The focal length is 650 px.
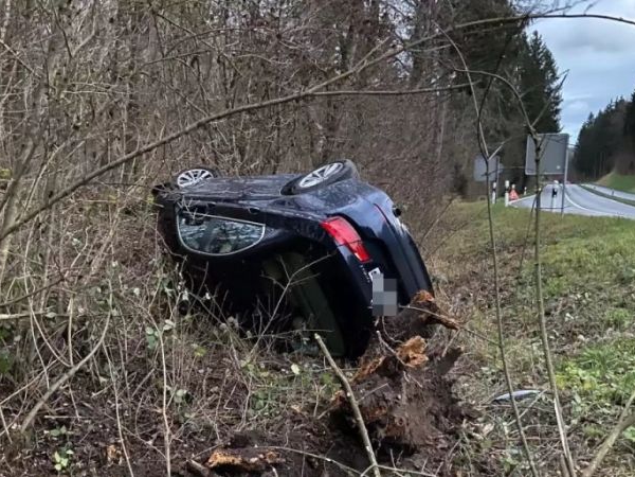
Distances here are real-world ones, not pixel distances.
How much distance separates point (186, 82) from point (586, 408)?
5.13 metres

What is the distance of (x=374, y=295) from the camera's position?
13.3 ft

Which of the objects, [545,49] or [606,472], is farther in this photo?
[545,49]

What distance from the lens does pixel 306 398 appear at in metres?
3.64

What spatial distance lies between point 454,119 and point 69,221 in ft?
38.9

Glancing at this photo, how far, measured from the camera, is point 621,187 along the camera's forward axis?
58.9 m

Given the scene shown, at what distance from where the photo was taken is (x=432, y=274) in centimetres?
977

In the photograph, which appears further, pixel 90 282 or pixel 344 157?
pixel 344 157

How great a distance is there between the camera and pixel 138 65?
4951 mm

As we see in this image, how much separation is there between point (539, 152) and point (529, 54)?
335 centimetres

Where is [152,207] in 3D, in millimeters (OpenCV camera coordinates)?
(-1152, -219, 4477)

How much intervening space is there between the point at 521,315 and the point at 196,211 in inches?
168

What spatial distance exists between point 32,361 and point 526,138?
8.65 ft

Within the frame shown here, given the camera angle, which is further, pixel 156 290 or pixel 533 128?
pixel 156 290

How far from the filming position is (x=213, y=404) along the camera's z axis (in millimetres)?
3539

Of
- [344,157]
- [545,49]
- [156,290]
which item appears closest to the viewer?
[156,290]

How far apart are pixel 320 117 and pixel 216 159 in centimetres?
251

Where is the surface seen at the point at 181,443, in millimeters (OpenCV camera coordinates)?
(-674, 1014, 3175)

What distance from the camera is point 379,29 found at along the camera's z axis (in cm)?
870

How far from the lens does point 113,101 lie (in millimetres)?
3987

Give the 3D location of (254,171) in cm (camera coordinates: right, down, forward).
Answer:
(-77, -81, 782)

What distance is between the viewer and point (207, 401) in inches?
138

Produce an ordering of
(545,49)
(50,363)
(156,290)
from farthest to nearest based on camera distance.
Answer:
(545,49), (156,290), (50,363)
